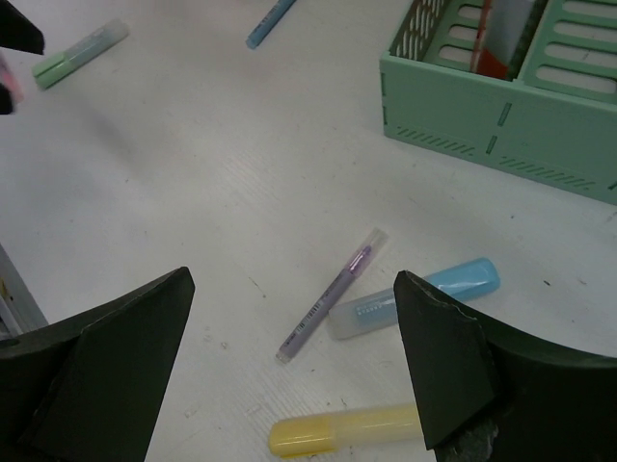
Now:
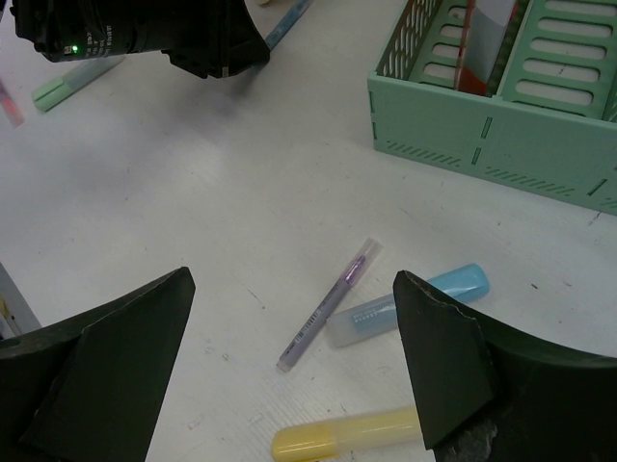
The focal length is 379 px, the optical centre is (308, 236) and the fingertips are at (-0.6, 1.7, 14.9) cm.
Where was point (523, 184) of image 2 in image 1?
[539, 175]
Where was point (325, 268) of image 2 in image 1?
[328, 257]
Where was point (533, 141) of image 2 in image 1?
[554, 130]
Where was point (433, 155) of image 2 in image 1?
[445, 143]
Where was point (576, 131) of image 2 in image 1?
[600, 119]
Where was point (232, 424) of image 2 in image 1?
[230, 414]
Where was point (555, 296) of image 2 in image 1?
[569, 295]
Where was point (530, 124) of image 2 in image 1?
[553, 111]
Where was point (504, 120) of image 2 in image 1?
[524, 107]
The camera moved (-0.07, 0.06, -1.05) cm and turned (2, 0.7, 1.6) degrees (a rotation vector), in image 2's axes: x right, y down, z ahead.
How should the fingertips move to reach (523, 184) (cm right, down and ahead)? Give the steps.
Match in image 1: (539, 175)
Lens distortion: small
Corrected for the turn = (539, 175) rotated by (-2, -0.7, -1.6) degrees = (530, 183)
Disparity in x = 530 - 523 = 7 px, too small to triangulate
Depth ≈ 28.4 cm
Right of the camera = (x - centre x) * depth / focal length = (523 - 308) * 28.4 / 379 = 16.1 cm
Down from the camera = (y - centre y) * depth / focal length = (184 - 236) * 28.4 / 379 = -3.9 cm
From the fingertips = (right, down, depth) - fingertips = (16.1, -3.9, 28.4) - (-0.6, 1.7, 14.9) = (16.7, -5.6, 13.5) cm
Between the fingers? no
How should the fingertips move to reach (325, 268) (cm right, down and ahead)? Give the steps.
Match in image 1: (328, 257)
Lens distortion: small
Corrected for the turn = (328, 257) rotated by (-2, -0.7, -1.6) degrees = (324, 270)
Disparity in y = 270 - 268 = 2 px, too small to triangulate
Depth ≈ 30.4 cm
Right of the camera = (x - centre x) * depth / focal length = (325 - 308) * 30.4 / 379 = 1.4 cm
Down from the camera = (y - centre y) * depth / focal length = (268 - 236) * 30.4 / 379 = 2.6 cm
From the fingertips = (right, down, depth) - fingertips = (1.4, 2.6, 30.4) - (-0.6, 1.7, 14.9) = (2.0, 0.9, 15.5) cm
Between the fingers? no
